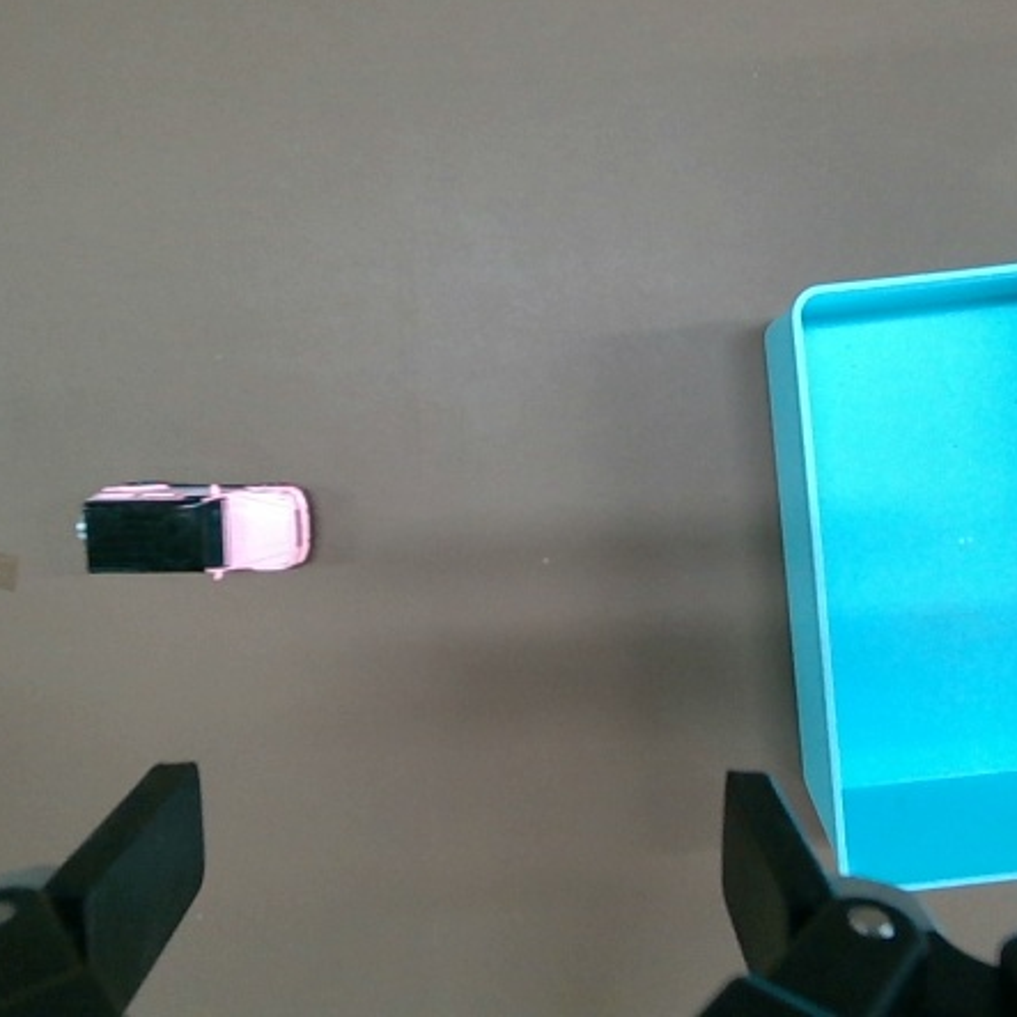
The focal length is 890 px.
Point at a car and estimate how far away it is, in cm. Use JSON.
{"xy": [143, 524], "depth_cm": 45.7}
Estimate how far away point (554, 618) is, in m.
0.556
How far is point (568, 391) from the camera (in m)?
0.543
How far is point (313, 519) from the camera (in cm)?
55.4
